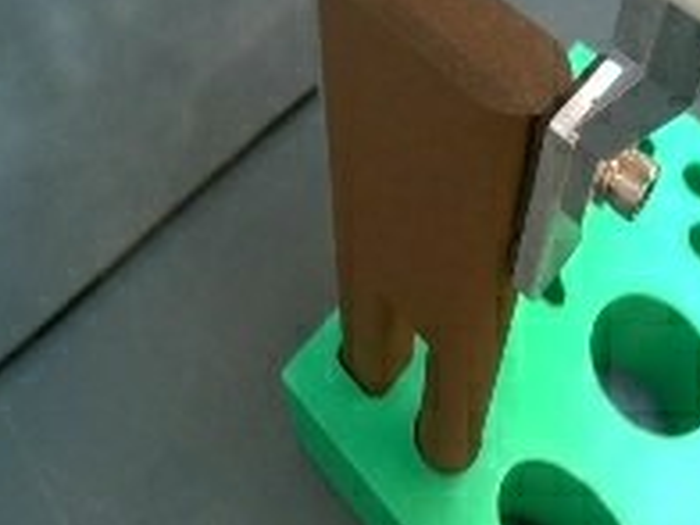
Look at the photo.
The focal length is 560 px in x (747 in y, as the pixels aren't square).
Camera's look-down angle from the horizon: 52°
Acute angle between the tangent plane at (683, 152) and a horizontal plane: 2°
